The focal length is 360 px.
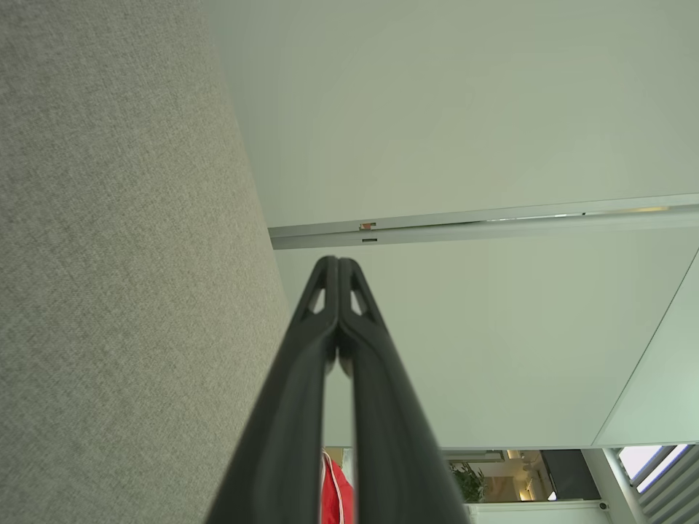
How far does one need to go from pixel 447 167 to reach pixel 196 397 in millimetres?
586

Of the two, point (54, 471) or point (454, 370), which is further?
point (454, 370)

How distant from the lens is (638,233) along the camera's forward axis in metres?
0.753

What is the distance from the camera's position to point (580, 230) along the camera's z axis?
751 mm

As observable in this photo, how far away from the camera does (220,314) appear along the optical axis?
0.919 ft

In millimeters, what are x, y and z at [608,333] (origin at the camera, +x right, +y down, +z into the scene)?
(646, 180, 930)

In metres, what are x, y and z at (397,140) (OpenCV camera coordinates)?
(0.086, -0.219, 0.648)

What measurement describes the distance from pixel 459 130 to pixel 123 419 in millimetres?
631

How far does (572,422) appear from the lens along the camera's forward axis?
1.167 meters

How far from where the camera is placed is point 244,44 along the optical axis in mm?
556

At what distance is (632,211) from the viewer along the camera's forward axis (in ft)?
2.382

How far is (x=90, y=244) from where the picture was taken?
0.514 feet

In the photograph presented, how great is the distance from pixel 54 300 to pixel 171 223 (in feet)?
0.305

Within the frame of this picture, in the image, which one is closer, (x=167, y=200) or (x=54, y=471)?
(x=54, y=471)

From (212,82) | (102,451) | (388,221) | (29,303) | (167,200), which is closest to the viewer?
(29,303)

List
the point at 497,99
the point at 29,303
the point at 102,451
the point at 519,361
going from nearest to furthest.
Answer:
the point at 29,303 → the point at 102,451 → the point at 497,99 → the point at 519,361

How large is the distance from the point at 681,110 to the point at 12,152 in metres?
0.885

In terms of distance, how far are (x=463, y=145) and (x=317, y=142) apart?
0.859 ft

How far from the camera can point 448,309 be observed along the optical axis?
2.950 feet

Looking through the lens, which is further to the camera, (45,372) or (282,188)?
(282,188)

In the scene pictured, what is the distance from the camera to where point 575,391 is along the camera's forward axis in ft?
3.515

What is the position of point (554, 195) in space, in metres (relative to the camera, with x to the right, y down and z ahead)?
(0.388, -0.127, 0.699)

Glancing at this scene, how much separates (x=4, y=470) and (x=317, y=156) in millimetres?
629
